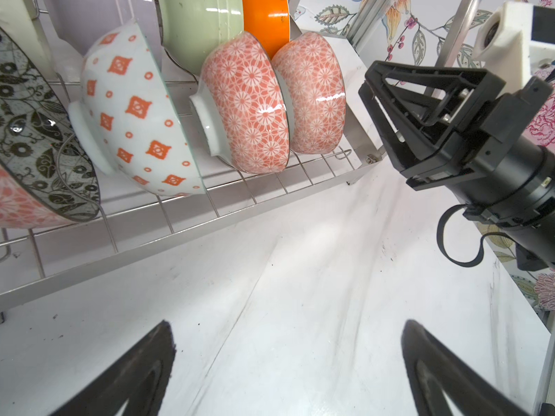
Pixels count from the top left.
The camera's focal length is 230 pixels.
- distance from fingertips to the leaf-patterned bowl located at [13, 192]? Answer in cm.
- 13.4 centimetres
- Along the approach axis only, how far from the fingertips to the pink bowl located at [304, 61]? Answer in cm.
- 14.9 centimetres
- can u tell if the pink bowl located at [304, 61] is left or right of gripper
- right
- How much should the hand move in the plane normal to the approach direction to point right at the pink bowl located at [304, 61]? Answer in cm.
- right 1.5 centimetres, up 9.8 centimetres
